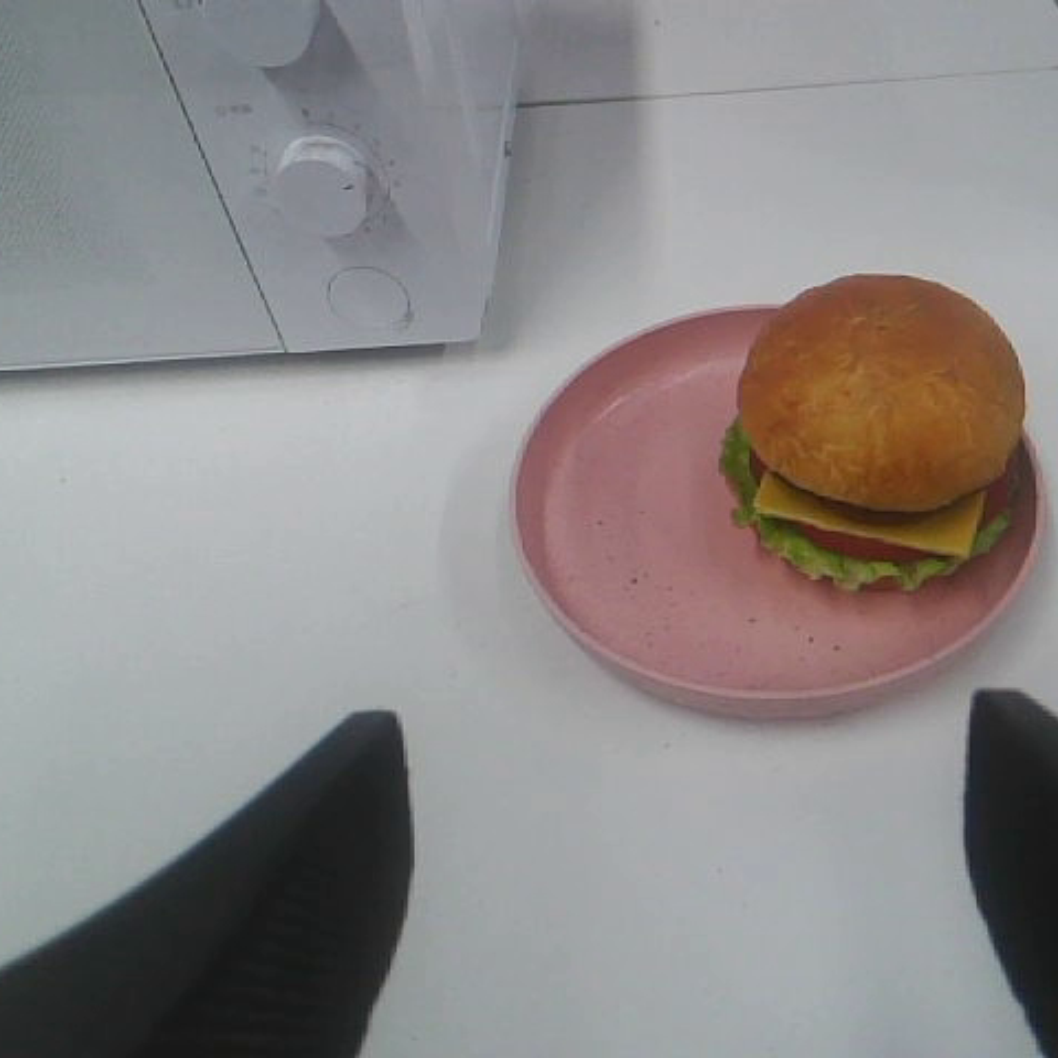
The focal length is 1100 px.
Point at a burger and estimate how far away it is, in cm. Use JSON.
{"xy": [871, 446], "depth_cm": 35.9}
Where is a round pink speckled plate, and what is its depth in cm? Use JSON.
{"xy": [668, 594], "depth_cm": 42.7}
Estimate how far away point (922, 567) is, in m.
0.39
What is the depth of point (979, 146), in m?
0.64
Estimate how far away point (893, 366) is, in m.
0.36
